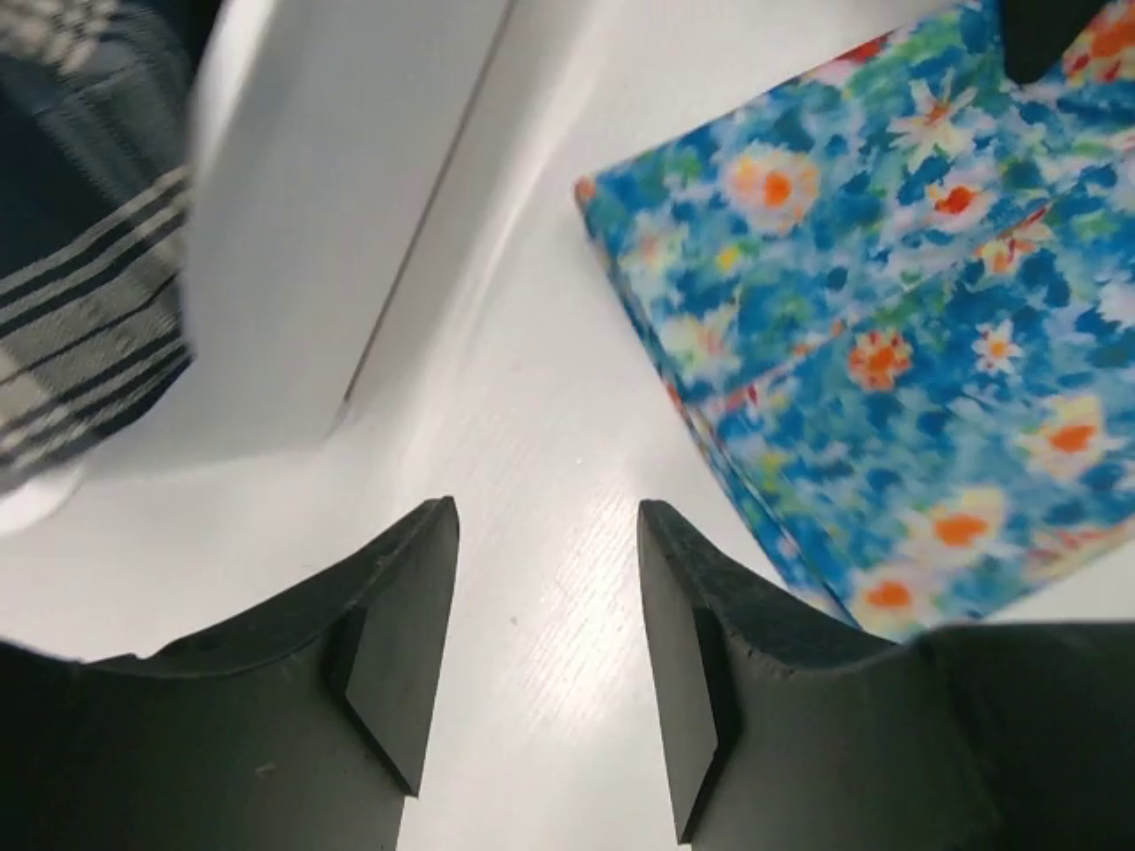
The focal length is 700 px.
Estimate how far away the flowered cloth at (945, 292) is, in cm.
28.1
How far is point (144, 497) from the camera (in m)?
0.373
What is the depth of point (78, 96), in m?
0.158
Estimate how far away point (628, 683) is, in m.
0.311
